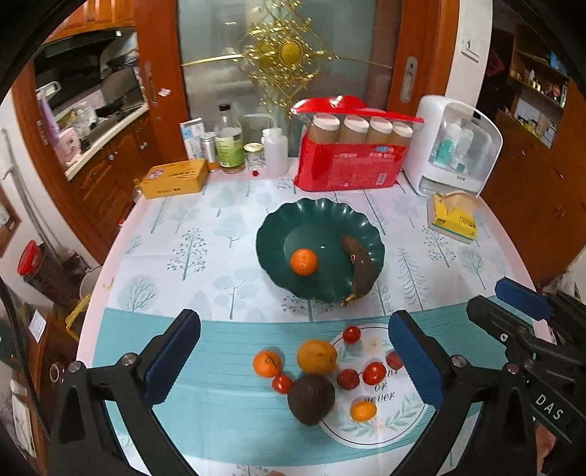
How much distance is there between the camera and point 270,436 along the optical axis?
229mm

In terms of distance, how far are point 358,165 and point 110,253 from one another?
0.629 metres

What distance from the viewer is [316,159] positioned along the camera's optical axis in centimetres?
45.9

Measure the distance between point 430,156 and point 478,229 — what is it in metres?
0.267

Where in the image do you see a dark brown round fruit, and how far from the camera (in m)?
(310, 399), 0.224 m

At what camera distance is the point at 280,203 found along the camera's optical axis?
1.703 feet

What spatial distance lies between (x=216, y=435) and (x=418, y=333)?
1.022ft

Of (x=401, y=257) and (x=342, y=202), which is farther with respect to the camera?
(x=342, y=202)

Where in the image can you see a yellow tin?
(174, 178)

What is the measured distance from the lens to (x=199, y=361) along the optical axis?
0.294 metres

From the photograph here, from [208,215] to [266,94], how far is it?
389mm

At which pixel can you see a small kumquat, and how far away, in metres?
(363, 411), 0.231 metres

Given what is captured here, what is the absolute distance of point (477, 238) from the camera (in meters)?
0.473

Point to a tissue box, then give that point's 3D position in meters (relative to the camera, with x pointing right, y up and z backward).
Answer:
(454, 221), at (0.391, 0.064, -0.436)

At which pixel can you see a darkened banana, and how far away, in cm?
(361, 269), 34.9 cm

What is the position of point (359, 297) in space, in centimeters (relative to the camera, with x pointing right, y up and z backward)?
(10.4, -7.6, -33.1)

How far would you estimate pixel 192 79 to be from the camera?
0.458m

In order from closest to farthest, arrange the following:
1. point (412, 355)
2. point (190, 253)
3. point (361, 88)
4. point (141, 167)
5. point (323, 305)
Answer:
point (412, 355) → point (323, 305) → point (190, 253) → point (361, 88) → point (141, 167)

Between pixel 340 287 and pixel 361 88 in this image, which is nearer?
pixel 340 287

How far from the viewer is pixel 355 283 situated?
0.338m

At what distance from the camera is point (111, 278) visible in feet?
1.213

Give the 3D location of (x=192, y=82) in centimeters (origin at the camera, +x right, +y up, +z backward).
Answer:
(-28.2, 47.2, -46.4)
